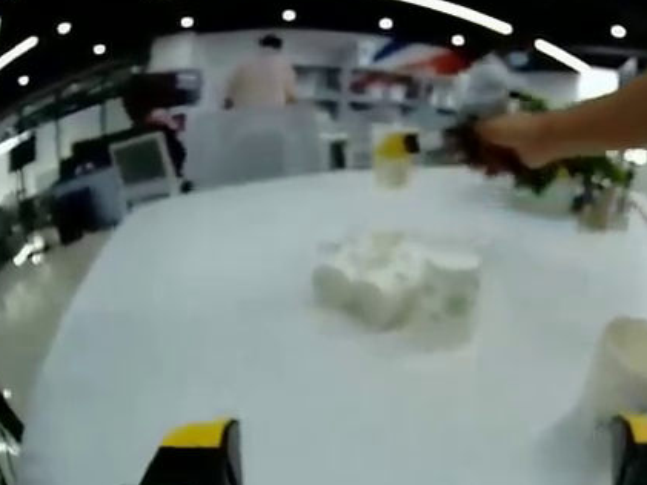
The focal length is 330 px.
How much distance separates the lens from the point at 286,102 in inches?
91.55

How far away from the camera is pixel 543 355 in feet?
0.832

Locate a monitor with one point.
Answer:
(145, 158)

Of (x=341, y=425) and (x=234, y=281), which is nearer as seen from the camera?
(x=341, y=425)

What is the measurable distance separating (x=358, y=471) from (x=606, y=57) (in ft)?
21.874

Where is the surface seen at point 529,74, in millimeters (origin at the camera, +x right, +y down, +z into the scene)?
(3971, -3772, 5265)

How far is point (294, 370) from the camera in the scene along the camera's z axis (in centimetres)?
27.9

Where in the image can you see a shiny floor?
[8,320]

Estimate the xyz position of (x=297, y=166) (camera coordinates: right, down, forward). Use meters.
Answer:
(-0.099, -0.263, 1.125)

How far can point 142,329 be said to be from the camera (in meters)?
0.349

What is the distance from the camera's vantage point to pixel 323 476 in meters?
0.178

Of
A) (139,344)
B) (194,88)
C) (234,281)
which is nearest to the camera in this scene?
(139,344)

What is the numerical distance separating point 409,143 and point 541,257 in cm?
31.0

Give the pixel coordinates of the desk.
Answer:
(278, 366)

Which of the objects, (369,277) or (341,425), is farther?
(369,277)

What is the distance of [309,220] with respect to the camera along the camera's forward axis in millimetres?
667

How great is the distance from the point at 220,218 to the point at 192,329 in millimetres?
418

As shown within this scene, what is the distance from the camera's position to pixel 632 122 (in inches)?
8.31

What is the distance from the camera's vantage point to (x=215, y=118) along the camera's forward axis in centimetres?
101.8

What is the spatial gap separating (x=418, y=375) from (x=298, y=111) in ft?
3.426
